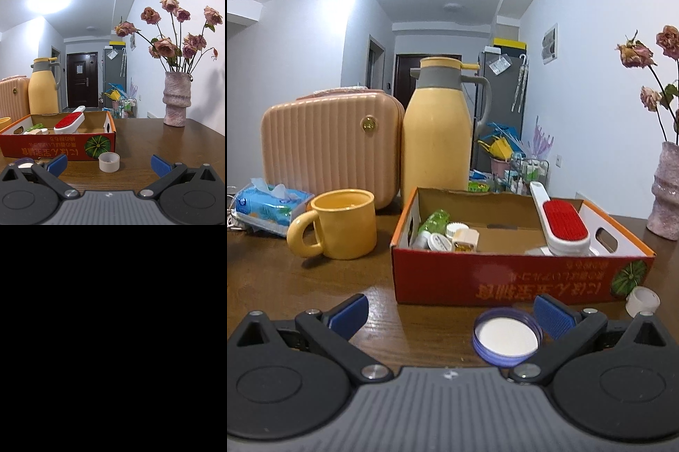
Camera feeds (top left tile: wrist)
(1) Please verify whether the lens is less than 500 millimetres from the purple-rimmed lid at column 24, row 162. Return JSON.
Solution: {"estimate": true}
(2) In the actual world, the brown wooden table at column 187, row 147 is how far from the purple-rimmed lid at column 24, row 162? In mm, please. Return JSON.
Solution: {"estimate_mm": 457}
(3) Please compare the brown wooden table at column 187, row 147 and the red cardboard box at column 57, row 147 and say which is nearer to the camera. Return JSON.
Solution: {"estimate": "red cardboard box"}
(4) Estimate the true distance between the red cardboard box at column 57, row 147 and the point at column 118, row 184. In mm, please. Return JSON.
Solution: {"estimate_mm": 157}
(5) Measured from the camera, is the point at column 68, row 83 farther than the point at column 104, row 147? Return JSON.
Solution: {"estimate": true}
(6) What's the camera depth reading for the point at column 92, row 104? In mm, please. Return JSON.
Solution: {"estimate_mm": 4744}
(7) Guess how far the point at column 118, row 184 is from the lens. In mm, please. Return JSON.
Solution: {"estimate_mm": 208}
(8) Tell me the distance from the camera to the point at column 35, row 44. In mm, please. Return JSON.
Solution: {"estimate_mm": 2225}
